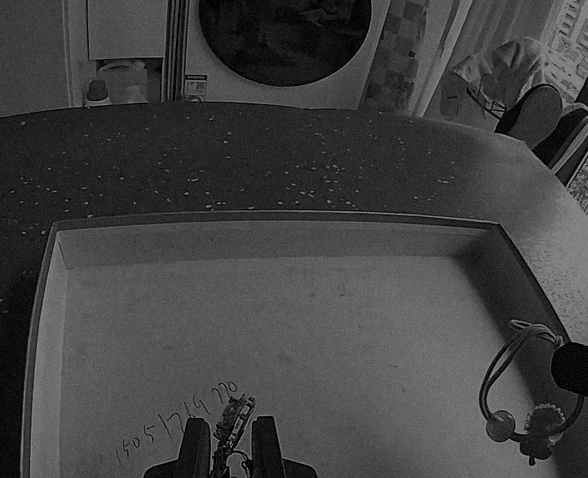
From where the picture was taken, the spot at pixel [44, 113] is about 338 millimetres away.
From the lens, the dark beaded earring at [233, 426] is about 115 millimetres away.
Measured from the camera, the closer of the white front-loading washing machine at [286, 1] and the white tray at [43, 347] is the white tray.
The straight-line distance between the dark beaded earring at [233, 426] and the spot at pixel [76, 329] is 116 millimetres.
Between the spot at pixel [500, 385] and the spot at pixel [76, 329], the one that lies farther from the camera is the spot at pixel [500, 385].
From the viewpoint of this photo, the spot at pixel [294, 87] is 1280 millimetres away.
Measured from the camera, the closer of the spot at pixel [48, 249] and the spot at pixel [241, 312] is the spot at pixel [48, 249].
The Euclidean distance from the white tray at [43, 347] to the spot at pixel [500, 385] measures 248 millimetres.
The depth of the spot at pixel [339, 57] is 1235 millimetres.
